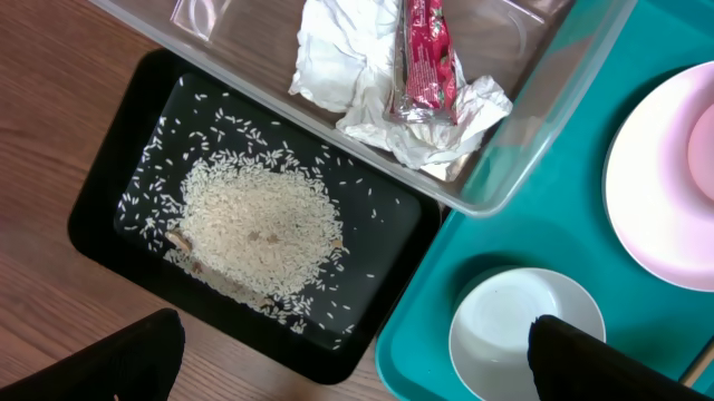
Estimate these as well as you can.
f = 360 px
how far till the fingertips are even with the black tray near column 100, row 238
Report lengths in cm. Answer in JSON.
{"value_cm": 20.7}
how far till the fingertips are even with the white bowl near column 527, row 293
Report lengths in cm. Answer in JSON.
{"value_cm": 18.3}
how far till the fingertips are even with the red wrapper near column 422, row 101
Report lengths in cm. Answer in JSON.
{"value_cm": 19.2}
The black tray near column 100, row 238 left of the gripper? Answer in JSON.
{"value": true}
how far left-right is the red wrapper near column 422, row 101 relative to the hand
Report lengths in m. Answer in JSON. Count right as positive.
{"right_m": 0.045}
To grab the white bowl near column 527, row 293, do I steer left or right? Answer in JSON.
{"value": "right"}
